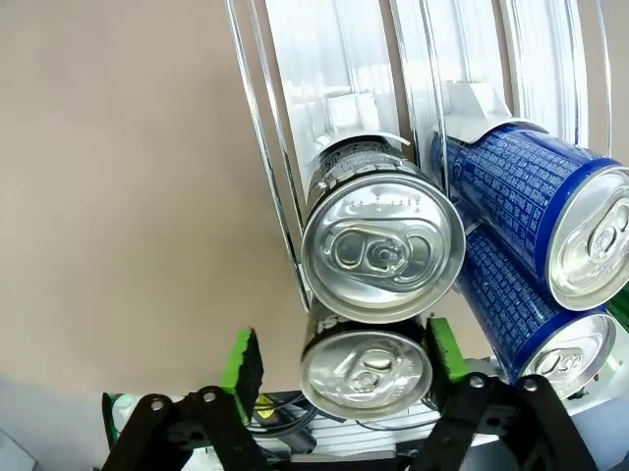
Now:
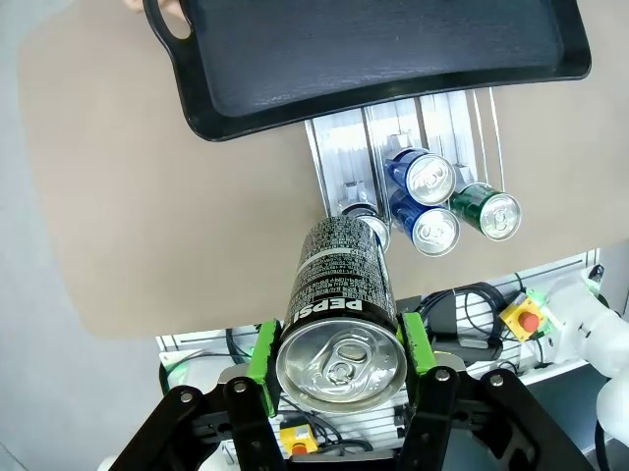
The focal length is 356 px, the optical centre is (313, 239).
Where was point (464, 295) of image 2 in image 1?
hidden
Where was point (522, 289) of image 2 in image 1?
hidden
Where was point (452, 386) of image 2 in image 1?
on the gripper
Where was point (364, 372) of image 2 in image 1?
moved
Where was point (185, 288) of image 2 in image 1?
[86, 341]
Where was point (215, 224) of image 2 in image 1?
[106, 251]
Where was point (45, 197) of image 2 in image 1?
out of view
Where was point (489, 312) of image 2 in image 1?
hidden
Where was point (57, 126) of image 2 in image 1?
out of view
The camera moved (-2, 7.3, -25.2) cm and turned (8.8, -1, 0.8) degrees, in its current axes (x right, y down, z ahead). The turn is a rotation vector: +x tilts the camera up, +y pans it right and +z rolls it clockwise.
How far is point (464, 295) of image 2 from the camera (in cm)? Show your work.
Same point in image 1: hidden, so can't triangulate
Depth by eye: about 68.7 cm
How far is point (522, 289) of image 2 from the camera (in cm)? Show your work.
Same point in image 1: hidden, so can't triangulate
Depth by eye: about 68.1 cm
